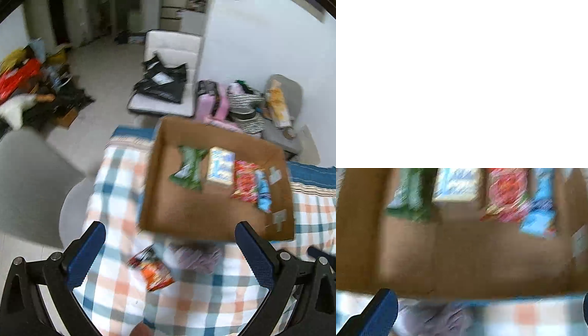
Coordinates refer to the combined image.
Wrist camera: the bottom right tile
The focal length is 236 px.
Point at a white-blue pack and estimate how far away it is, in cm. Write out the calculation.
Pixel: (459, 173)
Opposite edges: (436, 174), (483, 174)
Apparent size = 483 - 436 = 47 px
Real size ≈ 6.9 cm
Distance from the camera = focal length × real size / apparent size = 236 × 6.9 / 47 = 34.6 cm
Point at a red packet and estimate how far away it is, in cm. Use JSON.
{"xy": [507, 186], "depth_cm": 33.3}
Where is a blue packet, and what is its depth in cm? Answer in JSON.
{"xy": [541, 202], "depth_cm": 29.4}
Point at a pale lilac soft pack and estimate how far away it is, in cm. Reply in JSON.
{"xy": [438, 322], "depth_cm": 28.0}
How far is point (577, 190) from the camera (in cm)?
28.3
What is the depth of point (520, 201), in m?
0.321
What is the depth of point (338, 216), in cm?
28.5
